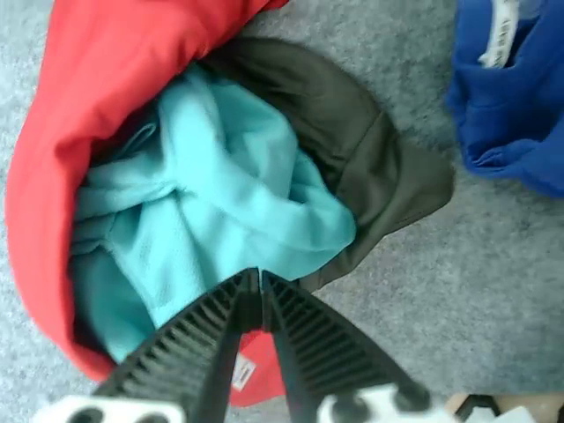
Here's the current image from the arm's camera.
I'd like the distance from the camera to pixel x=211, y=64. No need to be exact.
9 inches.
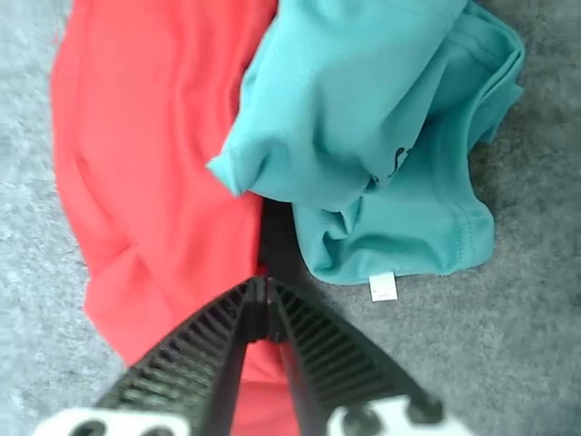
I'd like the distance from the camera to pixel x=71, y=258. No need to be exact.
11 inches.
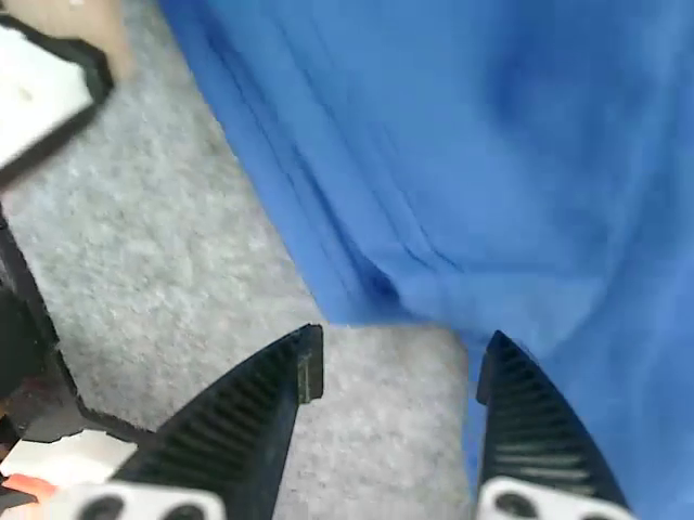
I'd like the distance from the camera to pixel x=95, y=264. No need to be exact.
7 inches.
